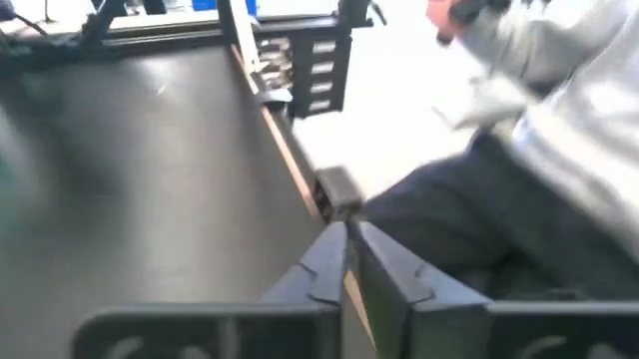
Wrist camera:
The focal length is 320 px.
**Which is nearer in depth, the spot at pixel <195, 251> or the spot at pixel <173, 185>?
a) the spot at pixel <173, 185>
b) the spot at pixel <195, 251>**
b

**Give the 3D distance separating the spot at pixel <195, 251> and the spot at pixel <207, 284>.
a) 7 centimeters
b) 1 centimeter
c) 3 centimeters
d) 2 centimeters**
c

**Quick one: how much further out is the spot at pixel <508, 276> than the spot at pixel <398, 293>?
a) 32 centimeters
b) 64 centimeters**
a

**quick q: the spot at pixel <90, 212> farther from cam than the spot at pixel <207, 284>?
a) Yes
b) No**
a

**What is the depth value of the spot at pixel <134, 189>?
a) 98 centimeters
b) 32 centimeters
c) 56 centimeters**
b

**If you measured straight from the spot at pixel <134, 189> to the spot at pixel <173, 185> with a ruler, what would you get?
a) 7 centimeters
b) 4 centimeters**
b

